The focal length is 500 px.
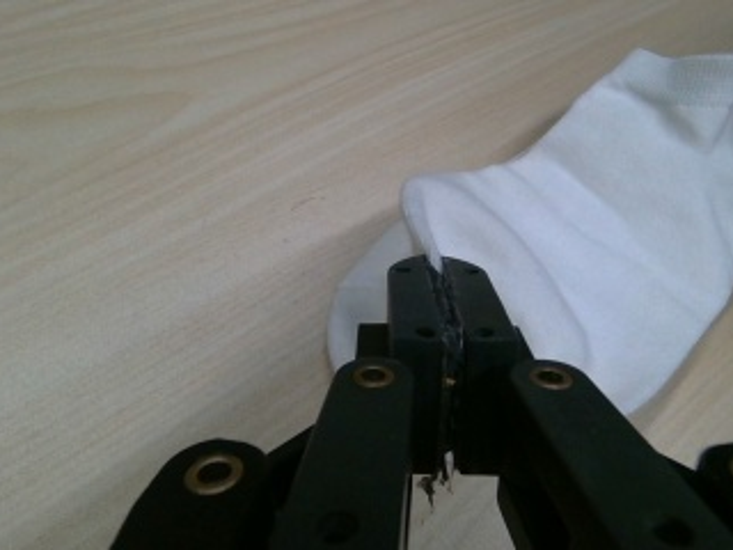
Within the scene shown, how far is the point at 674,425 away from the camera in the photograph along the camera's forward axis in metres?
0.151

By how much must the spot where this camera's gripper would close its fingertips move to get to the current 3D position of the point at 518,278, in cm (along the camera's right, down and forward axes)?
(2.5, -0.7, 1.8)

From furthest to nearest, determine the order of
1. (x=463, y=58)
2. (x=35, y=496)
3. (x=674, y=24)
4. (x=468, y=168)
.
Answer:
1. (x=674, y=24)
2. (x=463, y=58)
3. (x=468, y=168)
4. (x=35, y=496)

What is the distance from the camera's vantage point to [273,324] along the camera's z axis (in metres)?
0.144

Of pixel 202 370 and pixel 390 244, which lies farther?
pixel 390 244

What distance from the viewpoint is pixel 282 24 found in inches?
8.13

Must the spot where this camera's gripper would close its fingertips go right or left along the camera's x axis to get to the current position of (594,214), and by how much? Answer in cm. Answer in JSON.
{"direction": "right", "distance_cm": 6.2}

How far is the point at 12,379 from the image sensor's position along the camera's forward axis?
4.94 inches

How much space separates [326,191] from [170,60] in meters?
0.079

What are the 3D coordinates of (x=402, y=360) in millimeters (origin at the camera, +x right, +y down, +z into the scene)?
(6, 14, 79)

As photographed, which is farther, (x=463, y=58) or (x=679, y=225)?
(x=463, y=58)

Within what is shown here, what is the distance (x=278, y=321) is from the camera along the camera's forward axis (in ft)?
0.475

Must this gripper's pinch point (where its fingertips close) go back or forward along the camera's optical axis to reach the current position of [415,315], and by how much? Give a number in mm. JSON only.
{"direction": "back", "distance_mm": 28}

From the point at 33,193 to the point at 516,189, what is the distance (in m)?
0.149

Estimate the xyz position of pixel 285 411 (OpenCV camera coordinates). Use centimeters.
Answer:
(-2.1, 3.6, 13.3)

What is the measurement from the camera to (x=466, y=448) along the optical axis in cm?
7.9

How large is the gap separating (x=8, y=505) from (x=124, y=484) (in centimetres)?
2.3

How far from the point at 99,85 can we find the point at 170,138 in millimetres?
33

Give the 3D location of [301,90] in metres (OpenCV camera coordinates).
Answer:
(-0.025, -0.070, 0.190)

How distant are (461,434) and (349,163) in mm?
119

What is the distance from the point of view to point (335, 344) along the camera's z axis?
5.54 inches

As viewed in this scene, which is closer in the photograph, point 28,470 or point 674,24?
point 28,470

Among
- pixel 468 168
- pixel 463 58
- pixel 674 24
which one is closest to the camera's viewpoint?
pixel 468 168

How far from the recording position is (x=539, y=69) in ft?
0.740

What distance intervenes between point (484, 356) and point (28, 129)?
16.1 centimetres

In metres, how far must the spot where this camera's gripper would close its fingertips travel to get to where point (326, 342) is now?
0.043

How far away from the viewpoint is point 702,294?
156 mm
